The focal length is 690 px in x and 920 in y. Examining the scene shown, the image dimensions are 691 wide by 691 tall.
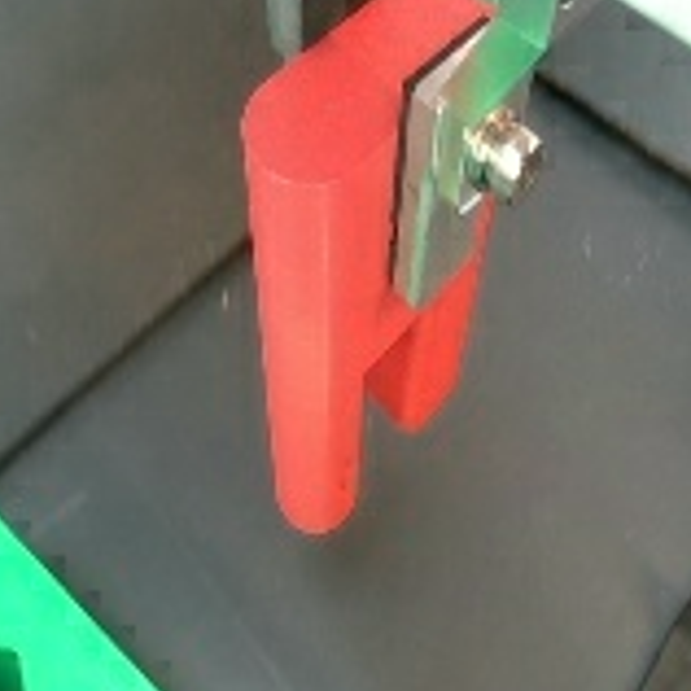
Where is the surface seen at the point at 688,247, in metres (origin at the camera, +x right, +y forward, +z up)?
(0.155, 0.311, 0.033)

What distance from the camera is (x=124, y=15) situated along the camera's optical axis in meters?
0.278

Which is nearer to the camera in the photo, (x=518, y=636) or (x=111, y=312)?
(x=518, y=636)

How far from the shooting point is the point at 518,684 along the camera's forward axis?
0.745ft

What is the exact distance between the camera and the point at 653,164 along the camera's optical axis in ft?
1.099

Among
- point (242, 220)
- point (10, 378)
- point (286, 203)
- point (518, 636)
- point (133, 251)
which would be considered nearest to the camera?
point (286, 203)

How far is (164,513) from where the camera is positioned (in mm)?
258

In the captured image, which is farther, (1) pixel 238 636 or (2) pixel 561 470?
(2) pixel 561 470

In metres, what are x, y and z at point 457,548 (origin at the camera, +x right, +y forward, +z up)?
(0.040, 0.249, -0.055)

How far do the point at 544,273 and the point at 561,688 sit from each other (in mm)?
137

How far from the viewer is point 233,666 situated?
0.232m

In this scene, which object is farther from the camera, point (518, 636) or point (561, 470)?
point (561, 470)

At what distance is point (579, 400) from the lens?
276mm

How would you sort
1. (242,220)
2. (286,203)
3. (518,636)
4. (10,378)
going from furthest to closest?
(242,220)
(10,378)
(518,636)
(286,203)

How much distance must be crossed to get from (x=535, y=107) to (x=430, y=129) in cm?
26.0

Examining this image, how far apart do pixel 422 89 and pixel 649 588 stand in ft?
0.596

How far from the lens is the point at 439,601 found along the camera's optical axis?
24.1 centimetres

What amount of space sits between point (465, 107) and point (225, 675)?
174mm

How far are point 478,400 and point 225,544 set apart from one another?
108 mm

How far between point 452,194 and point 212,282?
20.4 centimetres

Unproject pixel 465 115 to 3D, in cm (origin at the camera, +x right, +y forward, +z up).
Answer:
(2.0, 11.4, 2.8)

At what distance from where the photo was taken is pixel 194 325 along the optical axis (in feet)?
0.976

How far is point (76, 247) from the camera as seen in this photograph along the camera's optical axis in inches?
10.71
